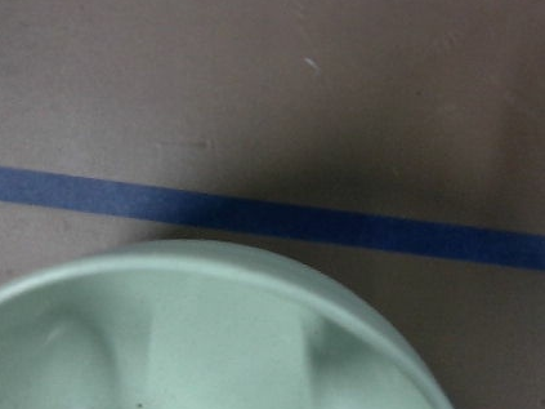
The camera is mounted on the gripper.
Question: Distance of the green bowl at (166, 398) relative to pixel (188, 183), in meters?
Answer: 0.067

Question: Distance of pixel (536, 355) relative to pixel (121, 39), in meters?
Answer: 0.143

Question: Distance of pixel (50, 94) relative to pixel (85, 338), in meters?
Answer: 0.068

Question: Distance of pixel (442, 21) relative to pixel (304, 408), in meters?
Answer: 0.114

